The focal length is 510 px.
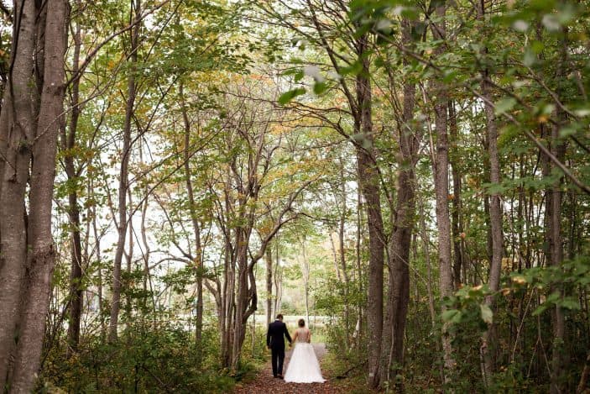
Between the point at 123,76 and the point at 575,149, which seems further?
the point at 123,76

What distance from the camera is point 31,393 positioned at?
466cm

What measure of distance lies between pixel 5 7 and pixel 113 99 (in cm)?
495

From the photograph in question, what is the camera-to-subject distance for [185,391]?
28.3ft

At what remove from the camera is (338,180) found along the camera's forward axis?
45.2 ft

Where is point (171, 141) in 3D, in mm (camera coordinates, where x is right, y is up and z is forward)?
(-3242, 1456, 13375)

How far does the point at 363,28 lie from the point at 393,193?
314 inches

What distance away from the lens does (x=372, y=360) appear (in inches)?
410

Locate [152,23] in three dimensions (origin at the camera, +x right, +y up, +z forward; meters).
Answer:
(-2.64, 3.22, 9.42)

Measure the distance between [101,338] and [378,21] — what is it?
7.42m

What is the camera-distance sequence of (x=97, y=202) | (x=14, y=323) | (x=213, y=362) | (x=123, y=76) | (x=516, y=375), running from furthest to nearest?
(x=213, y=362)
(x=97, y=202)
(x=123, y=76)
(x=516, y=375)
(x=14, y=323)

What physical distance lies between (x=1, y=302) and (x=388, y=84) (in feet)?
26.1

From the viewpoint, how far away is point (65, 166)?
10.4m

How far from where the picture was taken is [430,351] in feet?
28.5

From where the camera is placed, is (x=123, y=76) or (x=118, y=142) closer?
(x=123, y=76)

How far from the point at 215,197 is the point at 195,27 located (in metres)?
4.34

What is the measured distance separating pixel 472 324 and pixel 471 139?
854 cm

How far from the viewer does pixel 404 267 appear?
9531 mm

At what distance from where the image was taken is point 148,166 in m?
14.4

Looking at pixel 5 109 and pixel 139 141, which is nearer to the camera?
pixel 5 109

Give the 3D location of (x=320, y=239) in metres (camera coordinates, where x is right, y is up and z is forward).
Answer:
(1.50, -2.55, 30.30)

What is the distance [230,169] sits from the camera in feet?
53.2

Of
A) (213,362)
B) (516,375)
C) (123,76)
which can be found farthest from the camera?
(213,362)
